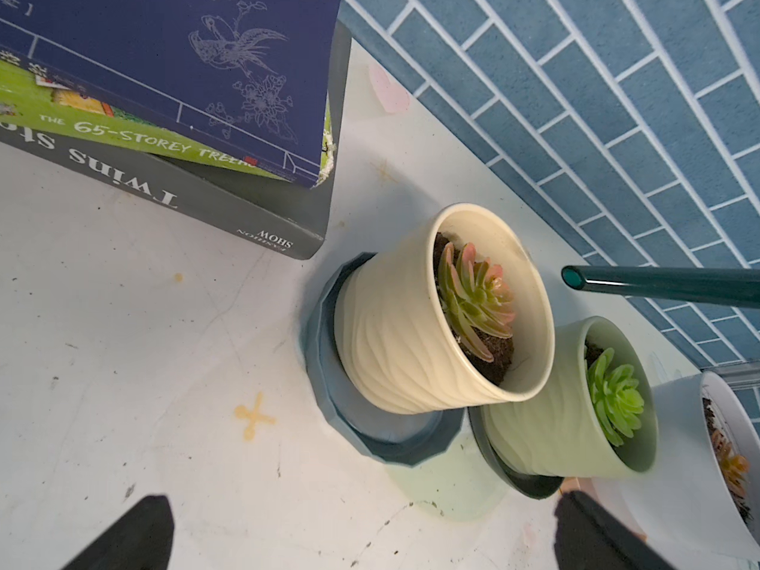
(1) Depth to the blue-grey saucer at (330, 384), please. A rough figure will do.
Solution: 10 inches.
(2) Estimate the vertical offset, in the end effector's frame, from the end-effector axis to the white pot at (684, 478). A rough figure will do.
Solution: The gripper's vertical error to the white pot at (684, 478), expressed in its own frame, is 7 inches down.
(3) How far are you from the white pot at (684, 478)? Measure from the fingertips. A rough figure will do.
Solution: 12 inches.
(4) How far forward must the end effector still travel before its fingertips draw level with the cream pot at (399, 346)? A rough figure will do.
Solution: 4 inches.
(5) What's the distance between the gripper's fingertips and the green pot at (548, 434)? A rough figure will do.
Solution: 9 inches.
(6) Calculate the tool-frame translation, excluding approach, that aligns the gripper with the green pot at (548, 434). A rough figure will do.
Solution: Aligning the claw with the green pot at (548, 434) in the gripper's own frame takes 5 inches right and 5 inches down.
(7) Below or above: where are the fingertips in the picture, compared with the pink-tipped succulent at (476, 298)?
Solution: The fingertips appear below the pink-tipped succulent at (476, 298) in the picture.
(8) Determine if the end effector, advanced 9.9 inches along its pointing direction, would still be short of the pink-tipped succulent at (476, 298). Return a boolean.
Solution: False
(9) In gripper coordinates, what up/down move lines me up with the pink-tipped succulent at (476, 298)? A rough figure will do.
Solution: Down: 1 inch.
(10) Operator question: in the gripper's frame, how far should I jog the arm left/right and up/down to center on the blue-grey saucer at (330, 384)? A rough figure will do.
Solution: It's 1 inch to the left and 3 inches down.
